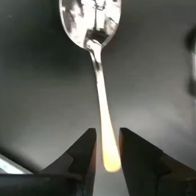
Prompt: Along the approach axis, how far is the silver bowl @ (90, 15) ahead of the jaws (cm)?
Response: 2.7 centimetres

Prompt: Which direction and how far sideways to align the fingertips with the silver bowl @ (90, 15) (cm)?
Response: 0.9 centimetres to the left

